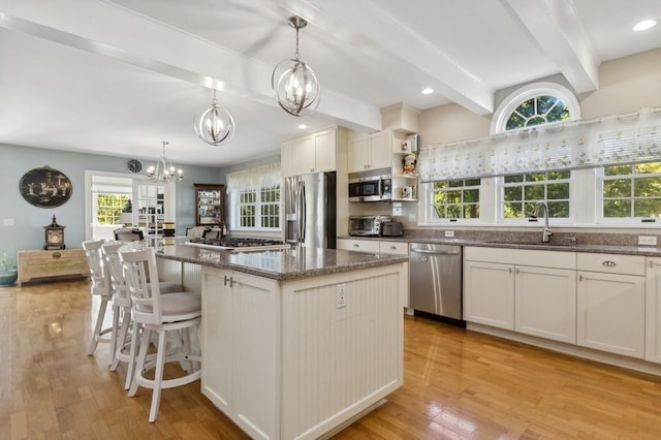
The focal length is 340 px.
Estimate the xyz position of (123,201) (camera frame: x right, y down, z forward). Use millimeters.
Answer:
(-4965, -433, 8055)

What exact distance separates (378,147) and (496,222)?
5.52 feet

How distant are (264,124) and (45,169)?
4.53m

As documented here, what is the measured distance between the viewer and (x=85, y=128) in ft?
16.1

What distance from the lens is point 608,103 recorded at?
3039 millimetres

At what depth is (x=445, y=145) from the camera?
4043mm

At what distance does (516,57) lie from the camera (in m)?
3.01

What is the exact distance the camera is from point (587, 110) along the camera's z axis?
3.16 m

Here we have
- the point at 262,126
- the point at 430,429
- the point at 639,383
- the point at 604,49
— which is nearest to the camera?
the point at 430,429

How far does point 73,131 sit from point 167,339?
13.6 feet

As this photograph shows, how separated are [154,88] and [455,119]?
339 cm

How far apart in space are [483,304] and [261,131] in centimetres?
384

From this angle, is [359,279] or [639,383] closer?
[359,279]

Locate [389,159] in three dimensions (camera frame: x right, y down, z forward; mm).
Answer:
(750, -763, 4242)

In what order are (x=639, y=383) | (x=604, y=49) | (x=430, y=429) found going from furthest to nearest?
(x=604, y=49) > (x=639, y=383) > (x=430, y=429)

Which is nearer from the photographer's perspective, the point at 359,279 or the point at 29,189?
the point at 359,279

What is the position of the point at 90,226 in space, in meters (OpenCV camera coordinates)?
(-4.67, 0.13, 6.54)

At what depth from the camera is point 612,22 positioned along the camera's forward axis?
248 centimetres

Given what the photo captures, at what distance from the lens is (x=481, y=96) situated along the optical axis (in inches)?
140

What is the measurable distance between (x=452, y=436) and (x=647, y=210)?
272 cm

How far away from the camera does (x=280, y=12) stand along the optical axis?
2.25 m

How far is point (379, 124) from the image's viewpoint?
430 centimetres

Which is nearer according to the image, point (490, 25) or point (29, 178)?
point (490, 25)
